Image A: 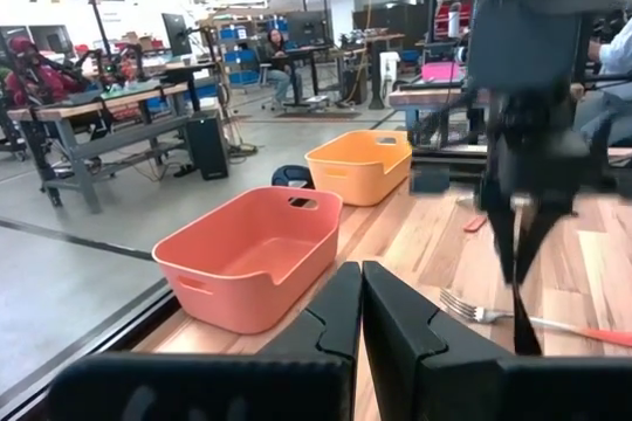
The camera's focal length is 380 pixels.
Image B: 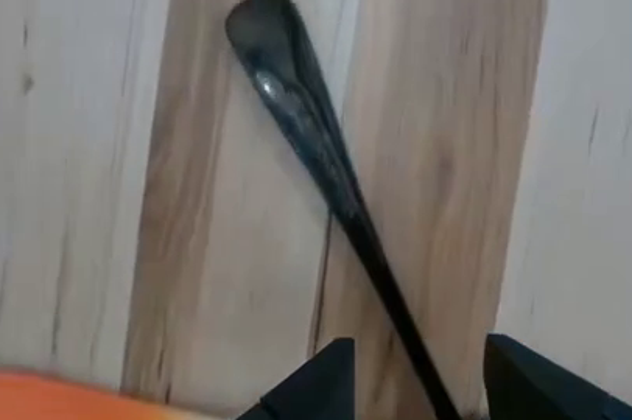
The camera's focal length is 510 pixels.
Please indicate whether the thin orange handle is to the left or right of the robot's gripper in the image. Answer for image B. left
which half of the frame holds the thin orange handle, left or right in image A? right
